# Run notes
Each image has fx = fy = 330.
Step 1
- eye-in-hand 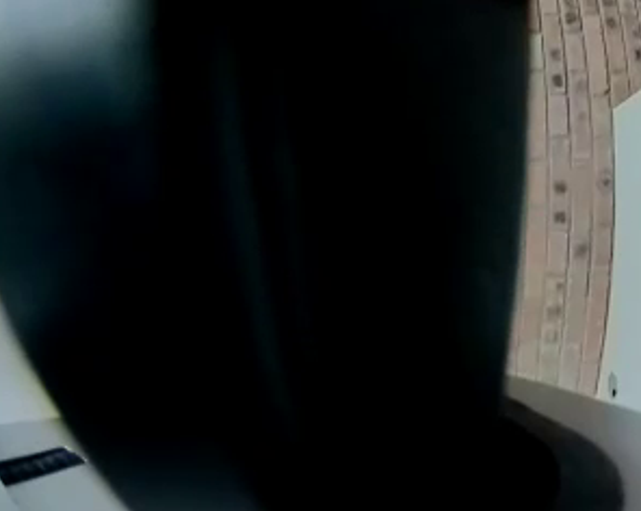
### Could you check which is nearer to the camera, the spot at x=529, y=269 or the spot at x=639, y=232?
The spot at x=639, y=232

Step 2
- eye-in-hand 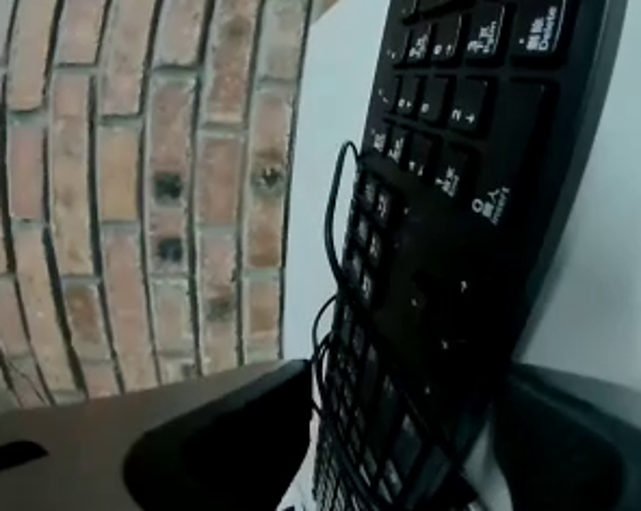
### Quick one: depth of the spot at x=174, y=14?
32.3 cm

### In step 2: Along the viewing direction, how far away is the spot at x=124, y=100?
34.2 cm

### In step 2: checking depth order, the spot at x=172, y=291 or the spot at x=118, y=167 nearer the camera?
The spot at x=118, y=167

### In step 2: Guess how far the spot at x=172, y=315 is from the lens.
44.2 cm

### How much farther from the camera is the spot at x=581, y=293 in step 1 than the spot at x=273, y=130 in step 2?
42.7 cm

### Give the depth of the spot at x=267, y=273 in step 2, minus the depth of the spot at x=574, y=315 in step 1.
-38.5 cm

